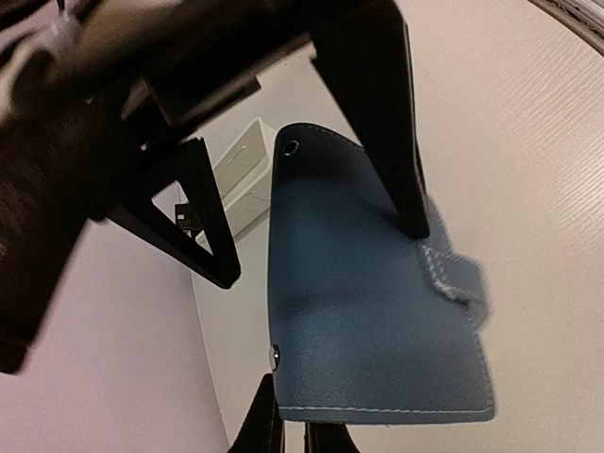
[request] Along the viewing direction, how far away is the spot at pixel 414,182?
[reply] 8.8 cm
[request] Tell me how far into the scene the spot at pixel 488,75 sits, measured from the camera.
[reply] 25.7 cm
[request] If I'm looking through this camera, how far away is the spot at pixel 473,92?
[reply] 27.0 cm
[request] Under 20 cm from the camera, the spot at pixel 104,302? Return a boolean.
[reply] False
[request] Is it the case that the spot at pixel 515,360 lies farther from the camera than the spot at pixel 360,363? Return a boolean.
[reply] True
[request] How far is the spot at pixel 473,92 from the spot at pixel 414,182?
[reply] 26.1 cm
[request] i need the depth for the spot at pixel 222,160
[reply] 48.3 cm
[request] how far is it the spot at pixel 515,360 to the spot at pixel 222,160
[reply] 45.4 cm
